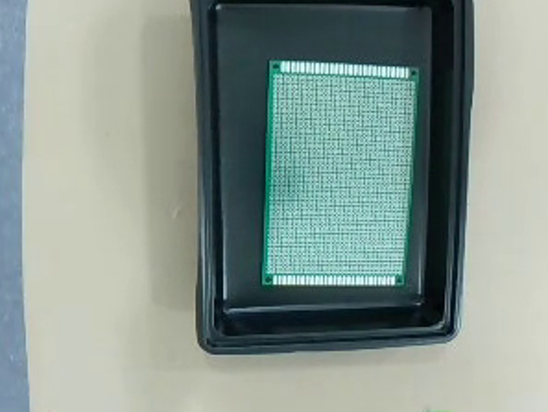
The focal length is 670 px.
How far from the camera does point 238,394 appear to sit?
373 mm

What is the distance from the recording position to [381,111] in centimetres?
34.7

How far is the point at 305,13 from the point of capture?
33.3cm

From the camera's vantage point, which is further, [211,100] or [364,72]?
[364,72]

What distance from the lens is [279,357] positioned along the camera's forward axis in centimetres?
37.0

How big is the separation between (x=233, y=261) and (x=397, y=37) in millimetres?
147

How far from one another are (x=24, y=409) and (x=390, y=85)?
120.8 cm

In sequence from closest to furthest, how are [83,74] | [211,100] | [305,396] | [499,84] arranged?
[211,100]
[83,74]
[499,84]
[305,396]

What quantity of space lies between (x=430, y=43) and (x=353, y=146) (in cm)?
7.0

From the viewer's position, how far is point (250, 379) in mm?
371

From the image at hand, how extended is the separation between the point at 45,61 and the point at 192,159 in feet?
0.308

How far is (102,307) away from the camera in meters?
0.355

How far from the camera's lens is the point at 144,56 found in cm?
33.2

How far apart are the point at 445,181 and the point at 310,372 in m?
0.133

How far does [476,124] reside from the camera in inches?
13.98

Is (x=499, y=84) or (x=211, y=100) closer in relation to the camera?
(x=211, y=100)

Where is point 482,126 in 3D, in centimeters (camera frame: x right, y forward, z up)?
(11.6, 35.6, 4.4)

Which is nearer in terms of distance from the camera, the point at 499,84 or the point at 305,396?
the point at 499,84

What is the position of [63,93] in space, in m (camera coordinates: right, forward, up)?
(-0.109, 0.331, 0.059)

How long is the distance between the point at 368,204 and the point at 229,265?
0.266 feet

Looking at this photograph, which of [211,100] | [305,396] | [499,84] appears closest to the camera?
[211,100]

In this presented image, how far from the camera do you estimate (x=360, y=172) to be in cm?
35.2

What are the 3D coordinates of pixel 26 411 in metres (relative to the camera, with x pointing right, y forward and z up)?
(-0.517, 1.282, -0.430)
